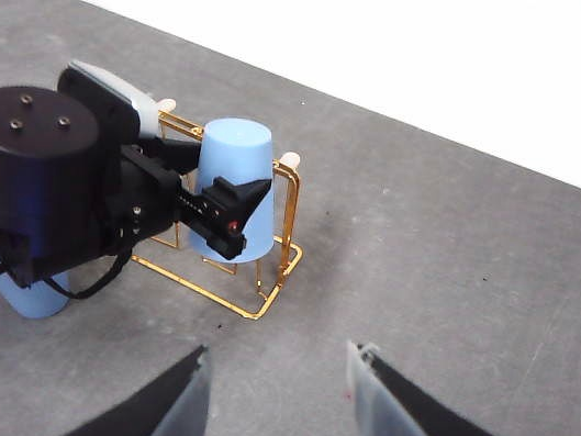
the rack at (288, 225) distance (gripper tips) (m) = 0.385
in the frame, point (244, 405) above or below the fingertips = below
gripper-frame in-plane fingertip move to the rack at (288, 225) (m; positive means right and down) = (-0.001, 0.078)
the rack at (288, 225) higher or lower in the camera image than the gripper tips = higher
